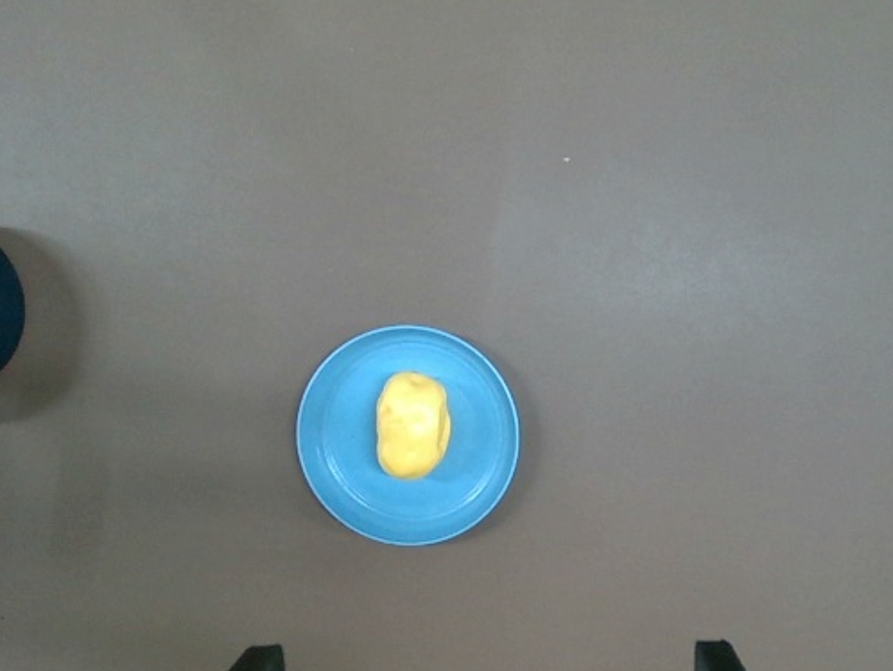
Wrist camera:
Input: If a camera's view just spans the yellow potato, would the blue plate near column 422, row 512 at that same distance fit inside it too?
Output: no
Input: For a product photo, which of the yellow potato or the blue plate near column 422, row 512 would fit in the smaller light tent?
Output: the yellow potato
